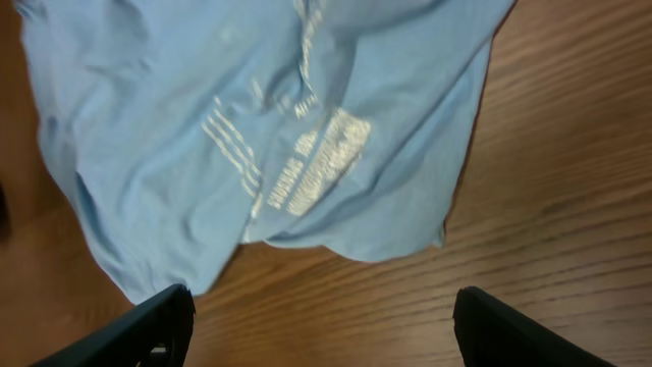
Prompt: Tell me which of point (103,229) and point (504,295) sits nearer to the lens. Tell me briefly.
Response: Point (504,295) is in front.

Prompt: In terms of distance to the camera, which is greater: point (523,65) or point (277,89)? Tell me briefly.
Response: That would be point (277,89).

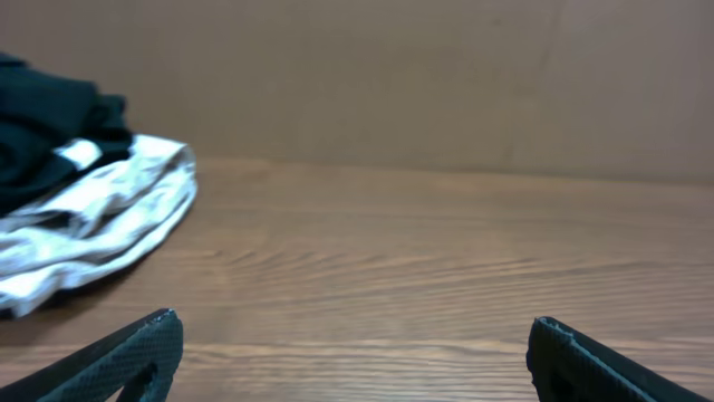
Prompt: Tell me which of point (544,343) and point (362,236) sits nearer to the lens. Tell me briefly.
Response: Point (544,343) is in front.

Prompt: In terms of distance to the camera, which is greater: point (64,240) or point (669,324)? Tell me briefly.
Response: That would be point (669,324).

